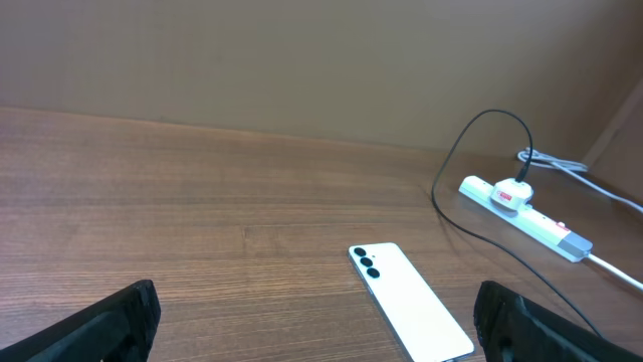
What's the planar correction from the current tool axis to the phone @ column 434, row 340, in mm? Right 103 mm; down 187 mm
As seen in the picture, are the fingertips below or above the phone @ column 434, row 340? Above
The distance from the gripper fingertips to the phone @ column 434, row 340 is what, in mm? About 250 mm
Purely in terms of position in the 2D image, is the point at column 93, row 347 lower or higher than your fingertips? Lower
